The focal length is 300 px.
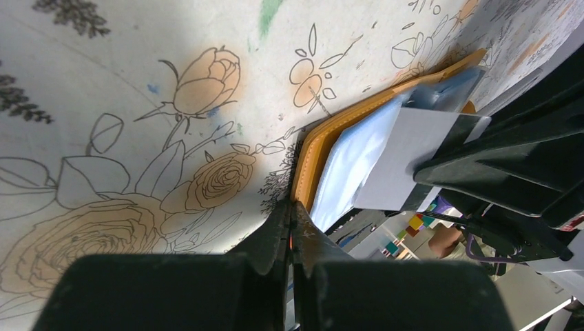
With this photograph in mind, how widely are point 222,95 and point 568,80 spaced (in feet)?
0.59

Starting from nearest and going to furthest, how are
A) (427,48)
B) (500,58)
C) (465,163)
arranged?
1. (427,48)
2. (465,163)
3. (500,58)

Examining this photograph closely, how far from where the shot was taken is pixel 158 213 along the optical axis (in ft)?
0.30

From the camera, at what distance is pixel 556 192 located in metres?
0.17

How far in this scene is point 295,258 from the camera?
0.08m

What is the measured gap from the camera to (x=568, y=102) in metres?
0.15

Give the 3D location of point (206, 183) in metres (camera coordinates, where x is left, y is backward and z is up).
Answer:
(0.029, -0.098, -0.005)

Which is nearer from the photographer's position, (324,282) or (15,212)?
(324,282)

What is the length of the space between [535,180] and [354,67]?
0.440 feet

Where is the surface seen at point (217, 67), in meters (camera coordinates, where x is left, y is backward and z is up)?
(0.018, -0.071, 0.024)

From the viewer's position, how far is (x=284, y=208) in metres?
0.13

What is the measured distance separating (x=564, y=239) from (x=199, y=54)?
0.39m

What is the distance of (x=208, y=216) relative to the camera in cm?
11.1

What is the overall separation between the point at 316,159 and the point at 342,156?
0.01 metres

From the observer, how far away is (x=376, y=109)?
13.8 centimetres

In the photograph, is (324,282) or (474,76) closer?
(324,282)

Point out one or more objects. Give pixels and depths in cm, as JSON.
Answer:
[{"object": "thin pale rectangular credit card", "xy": [414, 148], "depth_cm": 17.1}]

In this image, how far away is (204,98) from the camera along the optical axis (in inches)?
2.92
